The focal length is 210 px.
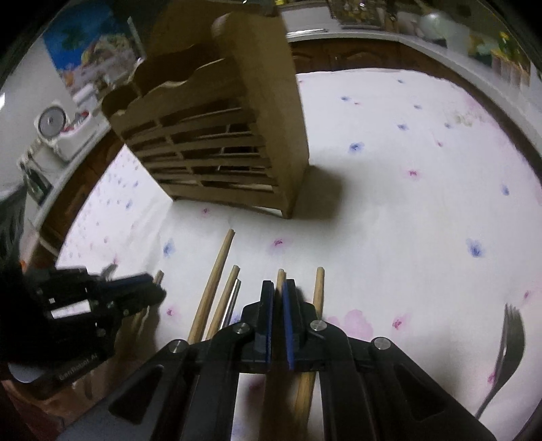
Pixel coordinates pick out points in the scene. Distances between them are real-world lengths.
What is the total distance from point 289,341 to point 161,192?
0.22m

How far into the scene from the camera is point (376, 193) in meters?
0.14

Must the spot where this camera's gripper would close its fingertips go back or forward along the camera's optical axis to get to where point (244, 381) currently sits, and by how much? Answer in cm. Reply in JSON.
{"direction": "back", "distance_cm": 2.9}

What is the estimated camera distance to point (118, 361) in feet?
0.39

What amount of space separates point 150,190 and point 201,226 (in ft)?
0.41

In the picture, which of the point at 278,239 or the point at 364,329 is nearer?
the point at 364,329

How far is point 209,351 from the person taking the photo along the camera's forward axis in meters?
0.06

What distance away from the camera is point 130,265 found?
172 mm

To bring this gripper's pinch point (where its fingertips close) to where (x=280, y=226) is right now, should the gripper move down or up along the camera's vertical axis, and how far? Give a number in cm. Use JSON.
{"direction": "up", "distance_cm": 4.1}

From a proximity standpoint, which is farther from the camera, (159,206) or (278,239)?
(159,206)

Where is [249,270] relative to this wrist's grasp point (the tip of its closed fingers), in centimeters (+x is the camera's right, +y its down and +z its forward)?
(-1.9, -1.1, 1.0)

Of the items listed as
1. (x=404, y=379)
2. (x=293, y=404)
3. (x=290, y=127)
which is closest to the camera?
(x=404, y=379)

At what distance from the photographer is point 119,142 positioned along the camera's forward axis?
0.83 m

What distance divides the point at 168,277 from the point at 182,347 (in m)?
0.10

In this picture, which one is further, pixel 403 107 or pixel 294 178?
pixel 403 107

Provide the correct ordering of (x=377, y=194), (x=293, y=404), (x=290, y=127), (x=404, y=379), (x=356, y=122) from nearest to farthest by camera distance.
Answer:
1. (x=404, y=379)
2. (x=293, y=404)
3. (x=290, y=127)
4. (x=377, y=194)
5. (x=356, y=122)

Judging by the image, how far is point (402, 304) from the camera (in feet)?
0.33

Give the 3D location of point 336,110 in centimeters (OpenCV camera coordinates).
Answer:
(7.7, -15.4, 22.3)

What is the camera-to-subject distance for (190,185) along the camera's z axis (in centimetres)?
16.8

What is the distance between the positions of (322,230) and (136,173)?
0.31 m

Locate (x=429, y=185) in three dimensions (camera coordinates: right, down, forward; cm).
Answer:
(12.7, -3.9, 13.5)

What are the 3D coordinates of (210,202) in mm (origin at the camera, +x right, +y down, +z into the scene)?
(-59, -28, 185)

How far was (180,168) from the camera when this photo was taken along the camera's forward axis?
0.504ft

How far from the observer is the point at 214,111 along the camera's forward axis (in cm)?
9.1

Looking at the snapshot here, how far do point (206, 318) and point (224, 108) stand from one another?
127mm

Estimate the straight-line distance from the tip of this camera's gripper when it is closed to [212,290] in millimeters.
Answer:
46
